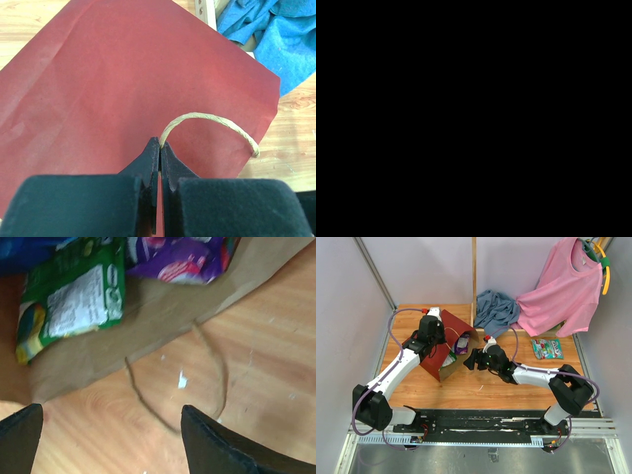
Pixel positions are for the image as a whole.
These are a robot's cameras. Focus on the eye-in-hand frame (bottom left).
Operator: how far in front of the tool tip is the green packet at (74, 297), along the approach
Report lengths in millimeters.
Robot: Approx. 156 millimeters
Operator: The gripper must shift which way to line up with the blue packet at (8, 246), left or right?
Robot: Left
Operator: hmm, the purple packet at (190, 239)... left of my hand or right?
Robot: Right
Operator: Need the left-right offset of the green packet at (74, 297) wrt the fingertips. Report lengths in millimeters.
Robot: Left 41 millimeters
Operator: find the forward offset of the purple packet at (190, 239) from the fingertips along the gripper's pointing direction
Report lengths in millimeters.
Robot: Approx. 124 millimeters
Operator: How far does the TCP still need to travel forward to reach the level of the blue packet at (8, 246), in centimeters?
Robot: Approx. 17.8 centimeters
